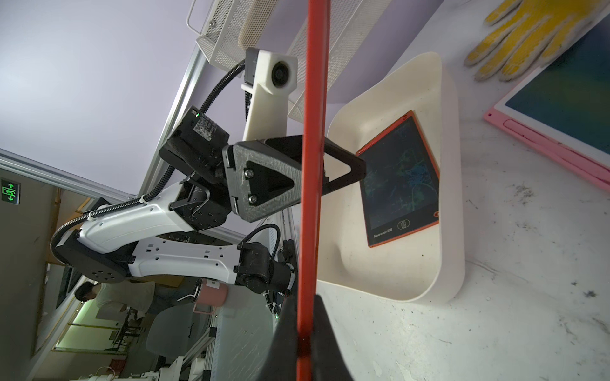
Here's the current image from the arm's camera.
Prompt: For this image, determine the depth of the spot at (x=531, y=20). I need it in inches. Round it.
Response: 12 inches

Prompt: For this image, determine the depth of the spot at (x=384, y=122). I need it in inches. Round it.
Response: 19 inches

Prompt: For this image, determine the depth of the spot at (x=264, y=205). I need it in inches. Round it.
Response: 7 inches

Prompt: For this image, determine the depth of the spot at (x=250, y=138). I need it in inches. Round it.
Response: 8 inches

